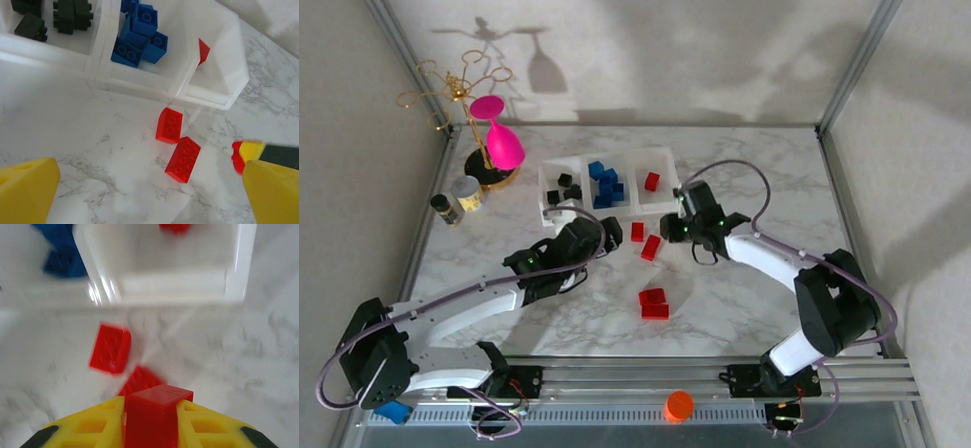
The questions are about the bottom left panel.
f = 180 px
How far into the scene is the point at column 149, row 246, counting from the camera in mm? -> 210 mm, roughly.
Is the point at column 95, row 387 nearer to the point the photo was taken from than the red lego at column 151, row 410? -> no
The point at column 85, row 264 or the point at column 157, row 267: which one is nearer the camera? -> The nearer one is the point at column 85, row 264.
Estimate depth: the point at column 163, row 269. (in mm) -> Maybe 200 mm.
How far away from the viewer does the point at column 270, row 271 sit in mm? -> About 166 mm from the camera.
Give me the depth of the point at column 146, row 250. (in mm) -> Roughly 210 mm.
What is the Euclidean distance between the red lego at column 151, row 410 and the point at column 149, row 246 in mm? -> Somewhere around 191 mm.
